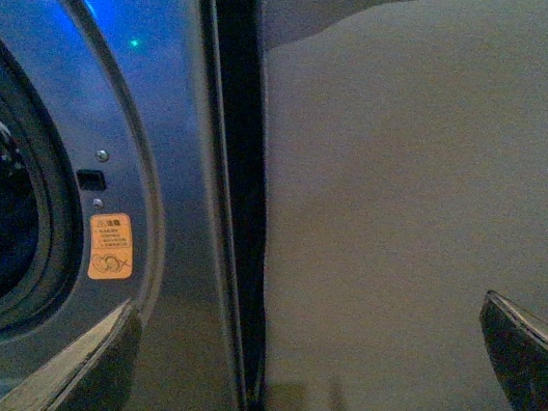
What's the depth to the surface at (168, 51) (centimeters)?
Approximately 21.3 centimeters.
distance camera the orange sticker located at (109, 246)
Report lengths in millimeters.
283 millimeters or so.
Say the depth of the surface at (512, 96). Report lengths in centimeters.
About 22.8 centimeters from the camera.
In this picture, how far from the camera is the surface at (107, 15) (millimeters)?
Maybe 208 millimeters.
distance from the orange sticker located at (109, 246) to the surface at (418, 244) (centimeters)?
Around 21.1 centimeters.
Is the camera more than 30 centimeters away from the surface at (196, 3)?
no
